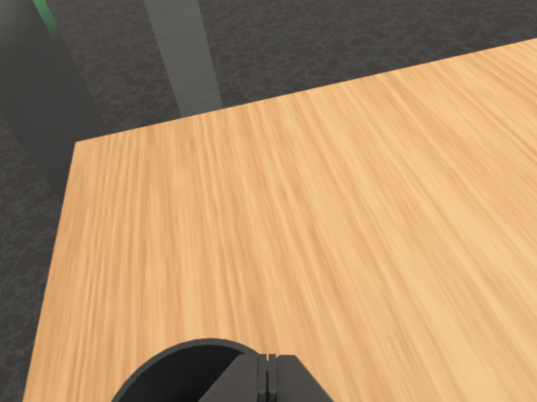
Report the distance the spot at (337, 162) lies ahead of the fingertips along the gripper's heading. [m] Answer in a sentence.
The axial distance from the jaws to the spot at (337, 162) is 0.289 metres.
The distance from the gripper fingertips to the spot at (400, 388) is what? [m] Reply in plain English.
Straight-line range from the fingertips to the spot at (400, 388): 0.161 metres.
How far are the fingers' ends from the spot at (387, 313)? [m] Answer in a sentence.
From the fingertips, the distance to the spot at (387, 313) comes to 0.182 metres.
